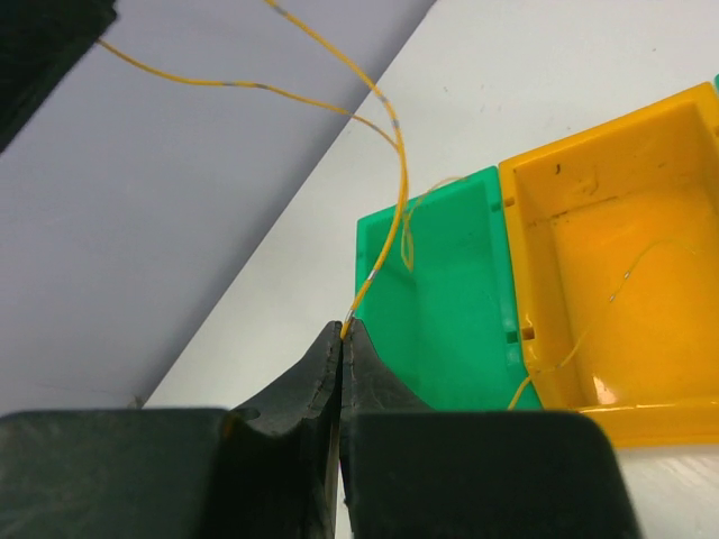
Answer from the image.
camera range to the spot at pixel (579, 158):
0.281 m
closest to lens, the spot at pixel (285, 167) or the spot at pixel (663, 518):
the spot at pixel (663, 518)
the spot at pixel (569, 172) range from camera:
0.293 m
the spot at pixel (488, 168) z-depth:
0.309 m
the spot at pixel (655, 217) camera depth:
0.299 m
